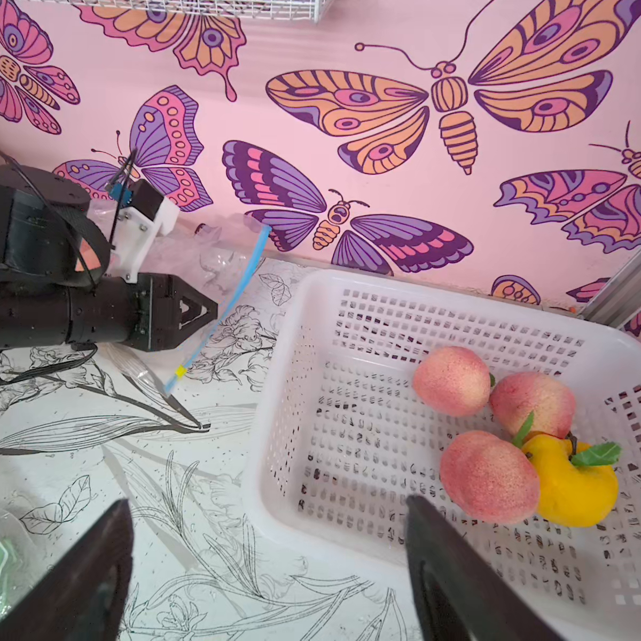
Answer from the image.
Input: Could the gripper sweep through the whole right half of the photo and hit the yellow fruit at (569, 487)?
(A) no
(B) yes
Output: B
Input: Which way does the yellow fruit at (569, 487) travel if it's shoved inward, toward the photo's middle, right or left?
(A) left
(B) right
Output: A
